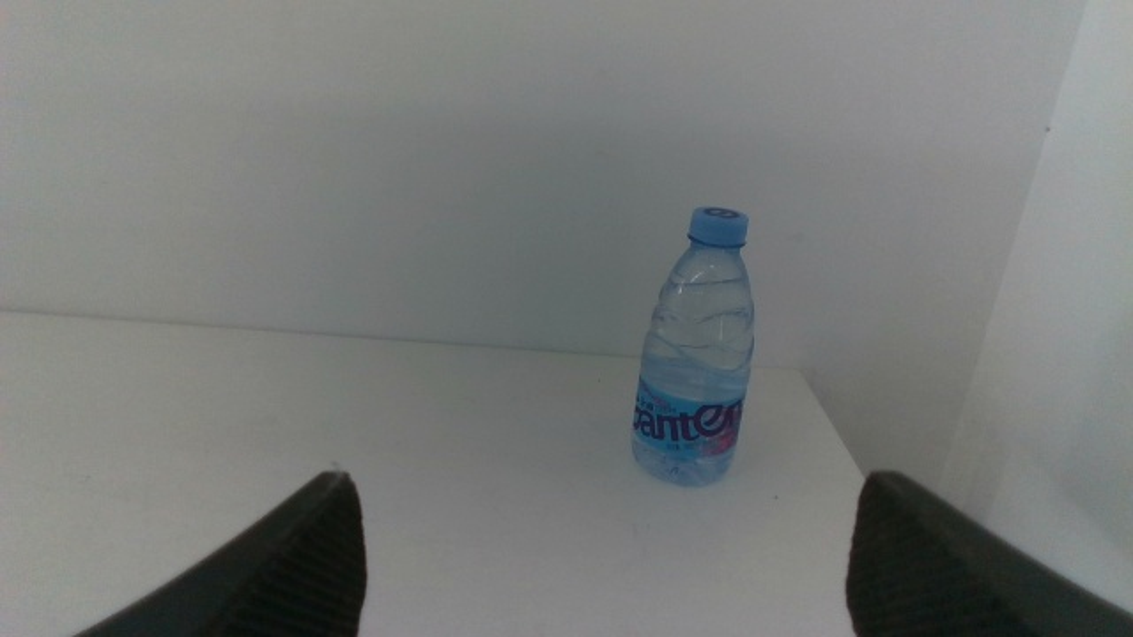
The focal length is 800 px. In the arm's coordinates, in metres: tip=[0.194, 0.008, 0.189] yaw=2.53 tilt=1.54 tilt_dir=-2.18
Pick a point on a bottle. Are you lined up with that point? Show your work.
Bottle: pixel (701, 330)
Going straight down, the gripper lands: below the picture
Offset right in the picture ≈ 0.077 m
Offset up in the picture ≈ 0.307 m
Picture right, in the arm's axes = (cos(yaw), sin(yaw)) = (cos(2.53), sin(2.53)) = (-0.819, 0.574)
Picture up, in the arm's axes = (-sin(yaw), cos(yaw)) = (-0.574, -0.819)
Move = offset right · picture right + offset up · picture up = 0.077 · (-0.819, 0.574) + 0.307 · (-0.574, -0.819) = (-0.239, -0.207) m
Target = tip + move = (0.194, 0.008) + (-0.239, -0.207) = (-0.045, -0.199) m
Distance to move = √((-0.239)² + (-0.207)²) = 0.316 m
Lined up (within 0.02 m)? 0.316 ≥ 0.02, so no
